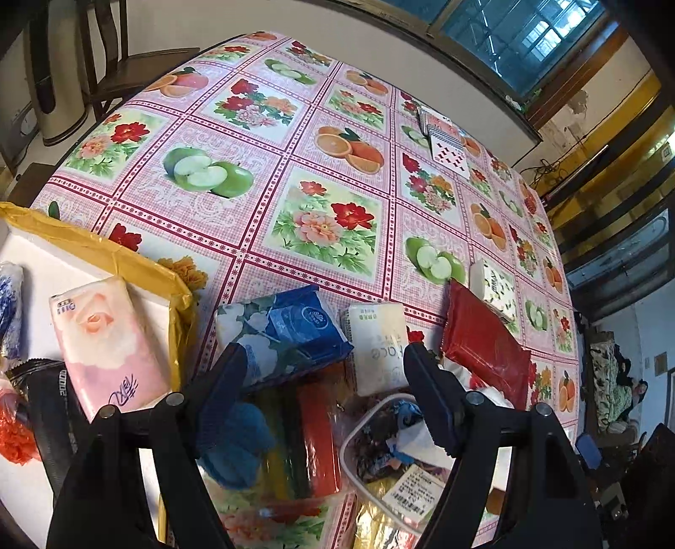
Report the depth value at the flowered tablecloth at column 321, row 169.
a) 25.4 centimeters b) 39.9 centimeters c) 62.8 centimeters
a
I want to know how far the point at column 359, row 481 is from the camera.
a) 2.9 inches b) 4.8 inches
b
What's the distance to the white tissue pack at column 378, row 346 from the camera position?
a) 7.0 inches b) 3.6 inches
a
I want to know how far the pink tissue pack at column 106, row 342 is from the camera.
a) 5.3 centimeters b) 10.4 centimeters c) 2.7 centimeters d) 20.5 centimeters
b
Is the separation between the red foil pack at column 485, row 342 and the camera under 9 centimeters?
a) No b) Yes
a
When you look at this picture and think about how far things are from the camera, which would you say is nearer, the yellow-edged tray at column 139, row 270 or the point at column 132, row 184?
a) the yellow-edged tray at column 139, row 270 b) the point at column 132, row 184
a
